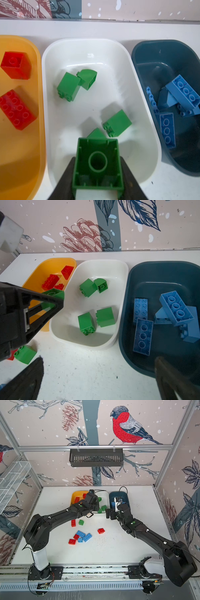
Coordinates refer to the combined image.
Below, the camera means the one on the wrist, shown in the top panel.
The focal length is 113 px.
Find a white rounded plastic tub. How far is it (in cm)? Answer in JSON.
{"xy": [84, 40], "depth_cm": 22.0}
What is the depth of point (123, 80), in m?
0.24
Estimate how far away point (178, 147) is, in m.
0.24
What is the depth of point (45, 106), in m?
0.16
